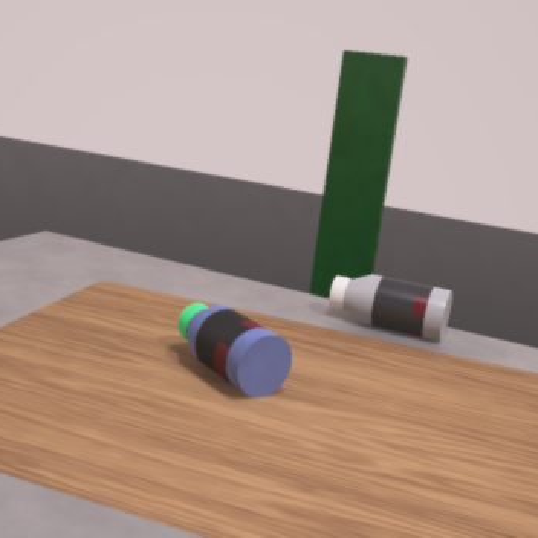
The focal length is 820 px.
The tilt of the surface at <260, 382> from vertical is 0 degrees.
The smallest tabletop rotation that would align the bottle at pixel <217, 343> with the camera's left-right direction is 54 degrees.
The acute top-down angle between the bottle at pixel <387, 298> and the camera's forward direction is 71 degrees.
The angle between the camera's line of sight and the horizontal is 15 degrees.
